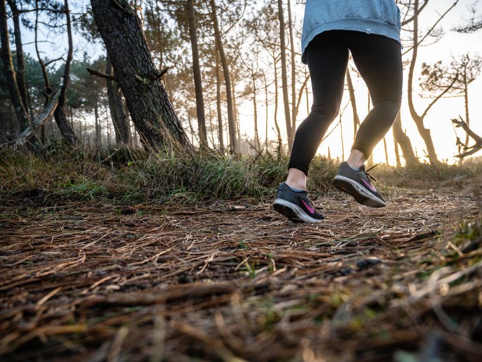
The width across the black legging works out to 0.5 m.
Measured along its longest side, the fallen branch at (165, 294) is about 0.3 m.
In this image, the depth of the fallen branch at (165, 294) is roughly 0.7 m.
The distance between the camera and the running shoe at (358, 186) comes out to 1.6 m.
